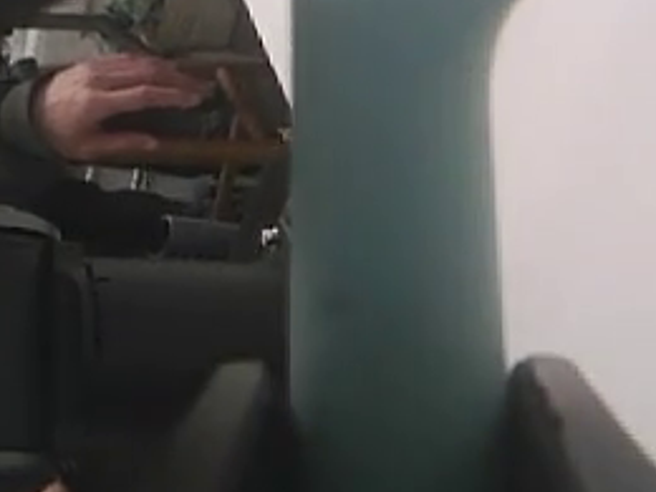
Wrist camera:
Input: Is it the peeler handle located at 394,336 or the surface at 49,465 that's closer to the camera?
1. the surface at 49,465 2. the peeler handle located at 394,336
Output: 2. the peeler handle located at 394,336
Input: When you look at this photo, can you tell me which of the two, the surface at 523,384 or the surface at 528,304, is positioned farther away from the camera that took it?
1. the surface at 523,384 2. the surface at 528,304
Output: 2. the surface at 528,304
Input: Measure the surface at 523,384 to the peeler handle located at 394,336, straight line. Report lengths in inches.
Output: 0.6 inches
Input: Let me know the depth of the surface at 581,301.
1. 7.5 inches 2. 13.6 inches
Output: 2. 13.6 inches
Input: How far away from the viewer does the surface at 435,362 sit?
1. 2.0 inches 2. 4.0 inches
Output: 2. 4.0 inches
